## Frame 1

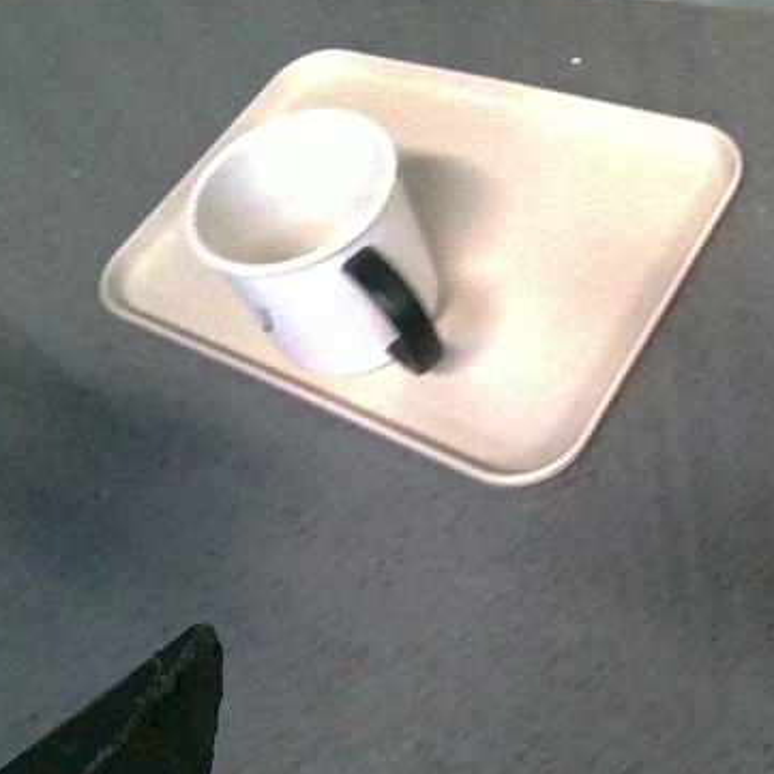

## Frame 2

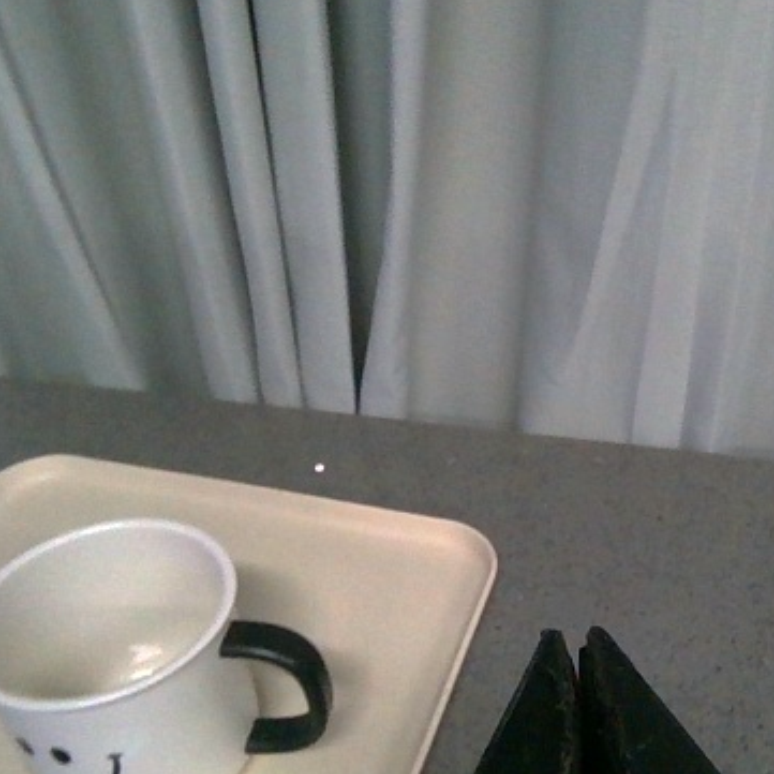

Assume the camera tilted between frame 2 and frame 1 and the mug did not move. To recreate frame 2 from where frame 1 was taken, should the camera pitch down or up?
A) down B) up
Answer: B)
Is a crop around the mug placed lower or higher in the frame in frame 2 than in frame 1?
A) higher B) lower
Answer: B)
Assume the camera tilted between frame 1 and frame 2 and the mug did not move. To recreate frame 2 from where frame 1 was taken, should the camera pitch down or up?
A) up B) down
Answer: A)
